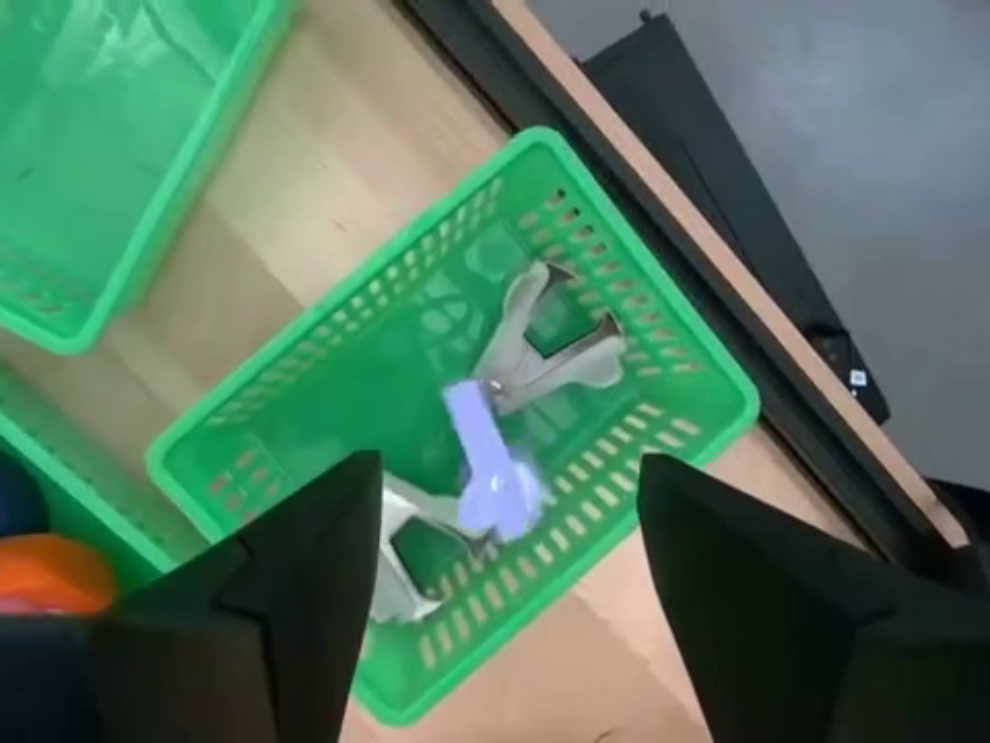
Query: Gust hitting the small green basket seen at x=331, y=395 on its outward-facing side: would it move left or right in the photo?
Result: right
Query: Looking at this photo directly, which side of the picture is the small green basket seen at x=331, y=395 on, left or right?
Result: left
